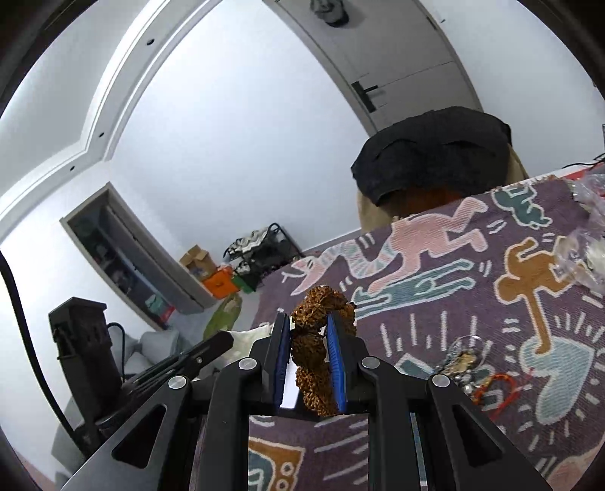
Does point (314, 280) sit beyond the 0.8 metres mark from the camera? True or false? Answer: False
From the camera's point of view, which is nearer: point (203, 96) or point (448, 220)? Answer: Point (448, 220)
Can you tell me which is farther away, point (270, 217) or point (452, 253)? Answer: Point (270, 217)
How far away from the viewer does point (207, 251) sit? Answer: 2.49 metres
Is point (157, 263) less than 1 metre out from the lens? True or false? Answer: False
